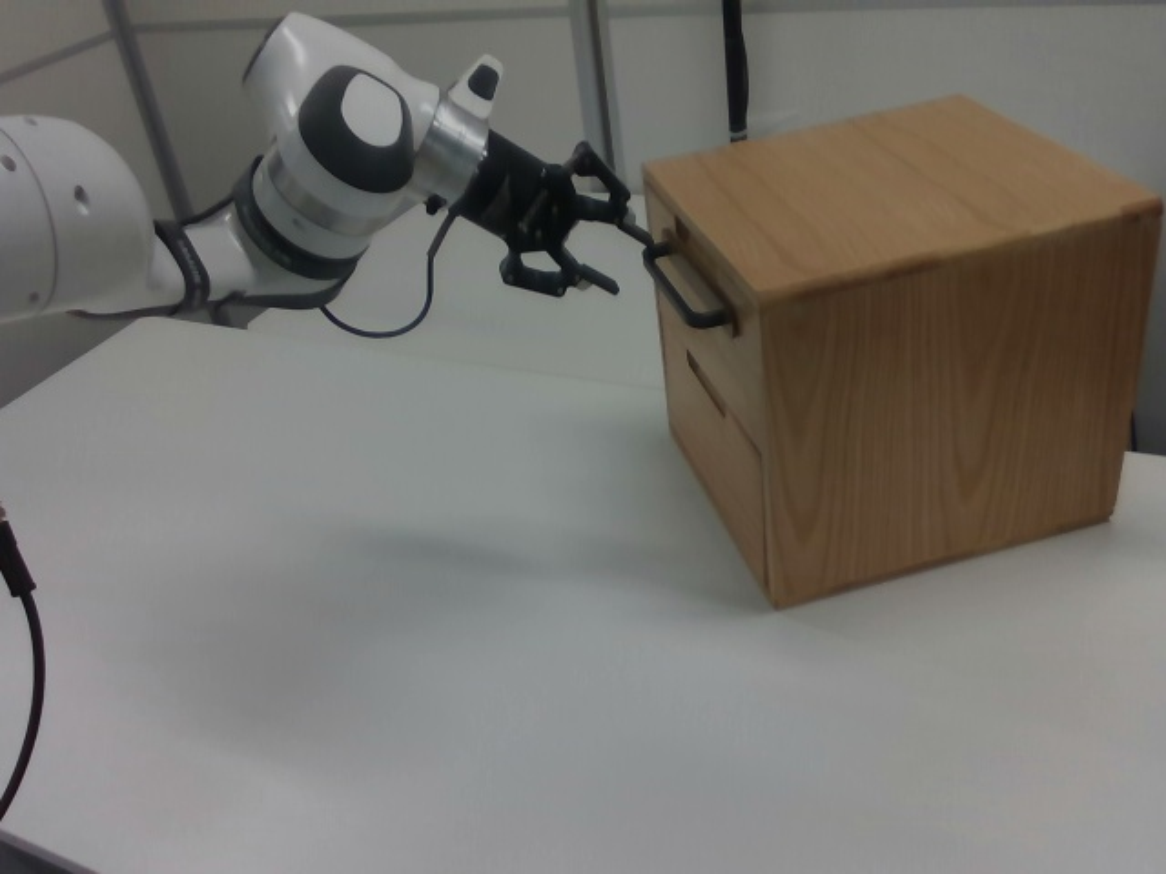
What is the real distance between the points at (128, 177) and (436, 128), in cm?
28.7
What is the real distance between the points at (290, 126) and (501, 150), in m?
0.187
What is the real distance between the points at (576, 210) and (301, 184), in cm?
25.4
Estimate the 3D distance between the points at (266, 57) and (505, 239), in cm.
24.4
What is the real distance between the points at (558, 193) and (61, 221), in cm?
44.2
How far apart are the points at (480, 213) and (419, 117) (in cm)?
9.3
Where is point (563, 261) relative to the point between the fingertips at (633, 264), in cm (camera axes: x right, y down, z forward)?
-6.2, 0.2, -3.3
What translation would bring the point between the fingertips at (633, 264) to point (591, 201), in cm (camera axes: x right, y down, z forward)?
-3.8, -4.9, -4.1
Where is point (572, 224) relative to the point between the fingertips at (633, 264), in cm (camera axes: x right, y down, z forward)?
-5.4, -2.8, -4.4
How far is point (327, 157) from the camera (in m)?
0.762
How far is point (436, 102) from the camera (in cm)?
87.1
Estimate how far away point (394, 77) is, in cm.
85.0
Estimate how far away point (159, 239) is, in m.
0.765
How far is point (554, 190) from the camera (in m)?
0.933
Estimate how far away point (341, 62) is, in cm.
82.2
